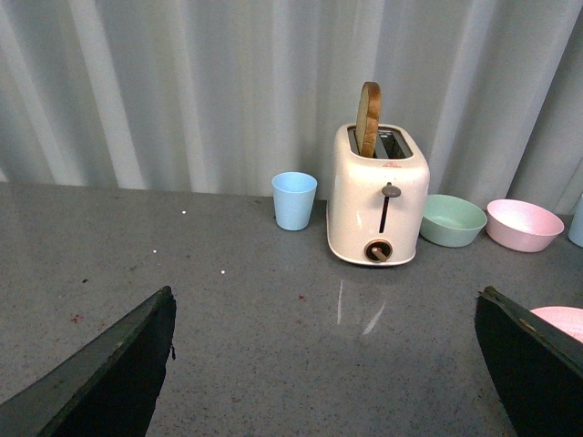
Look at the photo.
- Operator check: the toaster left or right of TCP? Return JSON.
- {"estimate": "right"}
